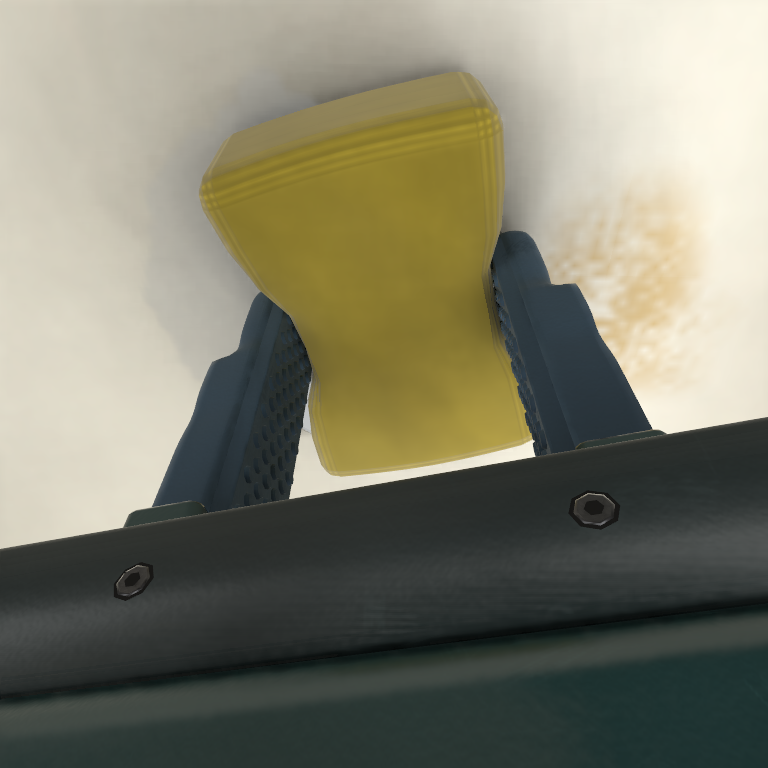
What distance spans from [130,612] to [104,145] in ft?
0.379

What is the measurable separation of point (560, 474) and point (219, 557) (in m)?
0.038

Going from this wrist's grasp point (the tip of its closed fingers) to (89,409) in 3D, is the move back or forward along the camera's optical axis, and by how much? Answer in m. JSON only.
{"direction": "forward", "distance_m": 0.037}

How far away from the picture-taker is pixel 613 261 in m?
0.154

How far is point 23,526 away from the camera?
22.4cm

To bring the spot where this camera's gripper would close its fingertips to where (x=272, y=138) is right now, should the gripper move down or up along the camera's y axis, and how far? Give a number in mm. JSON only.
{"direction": "up", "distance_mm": 26}

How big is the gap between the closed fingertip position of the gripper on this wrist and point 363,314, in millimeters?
24

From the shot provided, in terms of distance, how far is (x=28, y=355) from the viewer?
0.175 meters

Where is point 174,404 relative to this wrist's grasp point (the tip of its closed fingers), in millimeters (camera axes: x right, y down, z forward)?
(-69, 29, 35)

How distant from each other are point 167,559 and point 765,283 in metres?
0.161

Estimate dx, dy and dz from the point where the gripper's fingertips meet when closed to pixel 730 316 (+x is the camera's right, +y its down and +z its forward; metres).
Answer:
(0.093, 0.004, 0.013)

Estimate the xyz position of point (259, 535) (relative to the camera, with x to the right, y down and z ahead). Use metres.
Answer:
(-0.014, 0.017, 0.067)

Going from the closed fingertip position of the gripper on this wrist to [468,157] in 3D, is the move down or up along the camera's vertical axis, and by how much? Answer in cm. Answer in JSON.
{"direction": "up", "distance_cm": 1.9}

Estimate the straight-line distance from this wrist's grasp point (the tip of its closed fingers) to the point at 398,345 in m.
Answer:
0.022

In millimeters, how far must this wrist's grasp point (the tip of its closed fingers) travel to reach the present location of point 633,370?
77

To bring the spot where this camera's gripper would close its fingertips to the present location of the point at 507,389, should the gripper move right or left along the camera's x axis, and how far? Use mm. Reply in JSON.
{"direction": "right", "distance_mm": 27}

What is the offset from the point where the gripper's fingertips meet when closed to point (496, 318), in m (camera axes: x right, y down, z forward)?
(0.023, 0.007, -0.012)

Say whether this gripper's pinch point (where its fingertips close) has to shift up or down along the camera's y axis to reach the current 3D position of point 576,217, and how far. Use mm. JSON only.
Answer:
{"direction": "up", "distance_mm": 19}

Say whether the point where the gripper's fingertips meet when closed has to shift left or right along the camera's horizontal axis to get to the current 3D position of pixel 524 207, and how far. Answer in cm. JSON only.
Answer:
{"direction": "right", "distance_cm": 3.1}

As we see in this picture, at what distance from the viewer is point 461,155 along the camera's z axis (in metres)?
0.109
